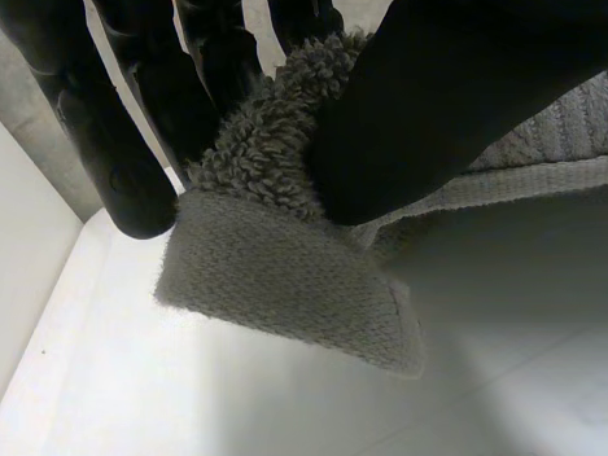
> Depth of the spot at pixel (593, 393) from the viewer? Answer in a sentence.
The depth of the spot at pixel (593, 393) is 5.9 inches.
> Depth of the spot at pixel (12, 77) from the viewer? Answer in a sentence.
The depth of the spot at pixel (12, 77) is 22.8 inches.
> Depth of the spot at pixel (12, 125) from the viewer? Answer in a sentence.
The depth of the spot at pixel (12, 125) is 23.5 inches.
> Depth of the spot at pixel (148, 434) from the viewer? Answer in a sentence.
The depth of the spot at pixel (148, 434) is 9.1 inches.
